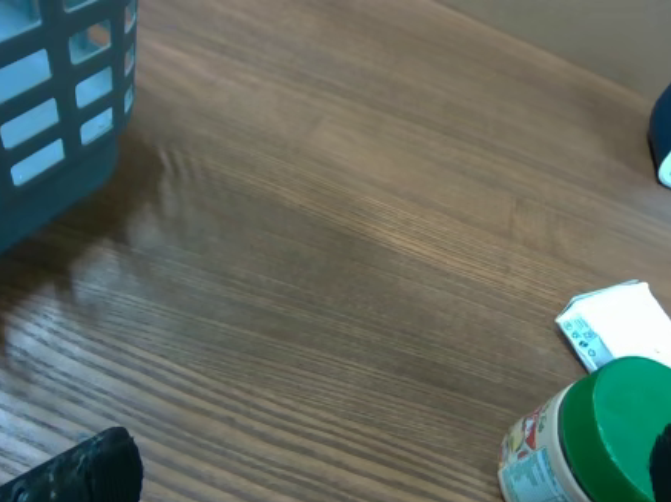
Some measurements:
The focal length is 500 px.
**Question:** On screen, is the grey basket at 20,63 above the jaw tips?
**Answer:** yep

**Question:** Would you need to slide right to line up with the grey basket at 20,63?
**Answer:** nope

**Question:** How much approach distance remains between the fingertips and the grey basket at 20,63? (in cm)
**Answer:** about 12.0 cm

